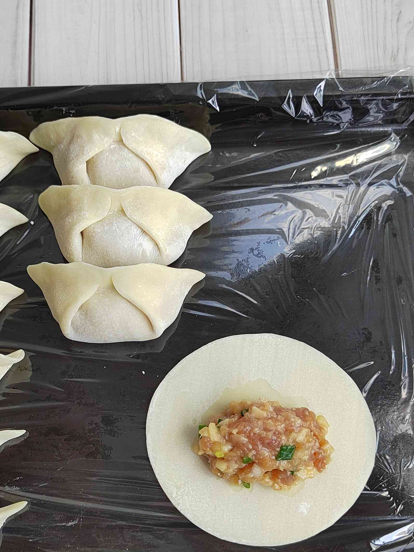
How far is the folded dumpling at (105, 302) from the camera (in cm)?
32.7
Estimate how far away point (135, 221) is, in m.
0.322
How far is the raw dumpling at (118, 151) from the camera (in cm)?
35.0
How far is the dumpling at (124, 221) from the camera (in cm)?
33.8
